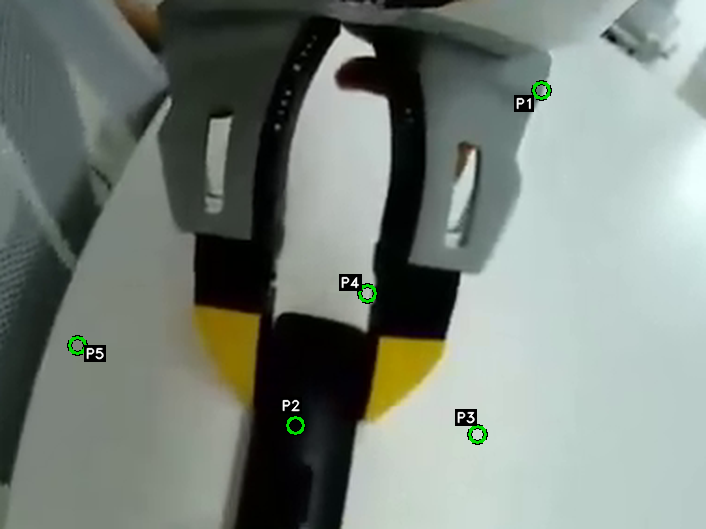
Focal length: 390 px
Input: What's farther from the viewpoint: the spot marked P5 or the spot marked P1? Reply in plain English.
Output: That's the spot marked P5.
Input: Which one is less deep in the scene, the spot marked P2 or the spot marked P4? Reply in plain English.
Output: Should be the spot marked P2.
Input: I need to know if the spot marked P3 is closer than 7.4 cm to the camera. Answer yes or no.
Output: no
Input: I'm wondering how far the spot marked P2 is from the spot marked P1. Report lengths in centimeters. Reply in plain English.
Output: 12.4 cm or so.
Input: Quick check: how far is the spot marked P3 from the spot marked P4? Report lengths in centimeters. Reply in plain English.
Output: ~7.8 cm
